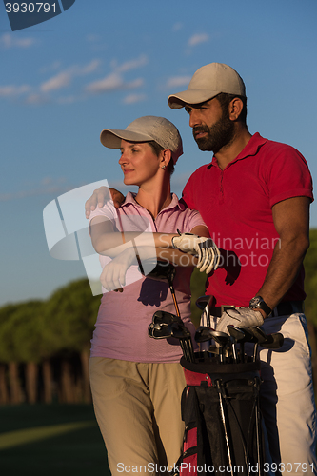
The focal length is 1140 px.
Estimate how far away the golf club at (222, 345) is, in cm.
564.1
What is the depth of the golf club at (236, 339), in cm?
557.0
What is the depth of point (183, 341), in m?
6.035
